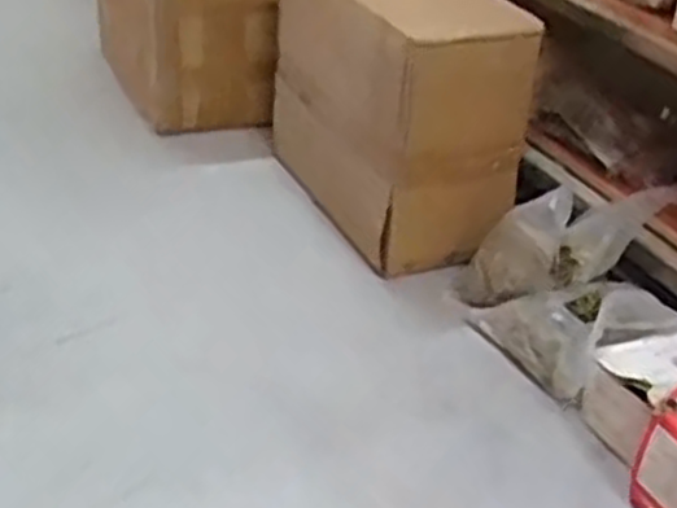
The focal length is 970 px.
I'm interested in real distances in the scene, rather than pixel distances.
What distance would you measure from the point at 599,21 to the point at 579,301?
0.340 meters

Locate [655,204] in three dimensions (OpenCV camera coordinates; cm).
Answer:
(38.4, -5.9, 119.8)

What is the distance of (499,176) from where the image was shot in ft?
4.177

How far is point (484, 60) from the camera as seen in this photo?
1.177 metres

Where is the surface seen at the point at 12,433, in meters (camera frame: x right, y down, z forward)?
(-0.340, 0.187, 0.990)

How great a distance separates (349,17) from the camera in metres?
1.296

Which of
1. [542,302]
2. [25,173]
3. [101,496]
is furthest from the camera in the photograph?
[25,173]

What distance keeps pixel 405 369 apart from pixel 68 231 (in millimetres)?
509

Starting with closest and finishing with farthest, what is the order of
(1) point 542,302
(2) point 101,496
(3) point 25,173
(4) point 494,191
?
(2) point 101,496 → (1) point 542,302 → (4) point 494,191 → (3) point 25,173

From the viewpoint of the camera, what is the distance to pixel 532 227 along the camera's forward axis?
3.754 feet

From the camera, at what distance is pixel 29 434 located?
99.2 cm

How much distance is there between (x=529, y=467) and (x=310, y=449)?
0.232 meters

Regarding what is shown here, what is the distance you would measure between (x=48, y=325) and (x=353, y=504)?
1.464 ft

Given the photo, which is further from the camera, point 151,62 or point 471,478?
point 151,62

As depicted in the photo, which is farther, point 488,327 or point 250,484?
point 488,327

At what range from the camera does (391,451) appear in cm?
102.3

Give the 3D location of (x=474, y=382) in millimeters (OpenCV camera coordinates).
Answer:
(158, 151, 1129)

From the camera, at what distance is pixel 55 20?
76.96 inches

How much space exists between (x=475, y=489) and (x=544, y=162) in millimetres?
543

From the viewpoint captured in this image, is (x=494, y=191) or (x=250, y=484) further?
(x=494, y=191)

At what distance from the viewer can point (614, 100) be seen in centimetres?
129.1

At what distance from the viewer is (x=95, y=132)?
61.06 inches

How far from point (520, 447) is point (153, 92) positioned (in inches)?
34.13
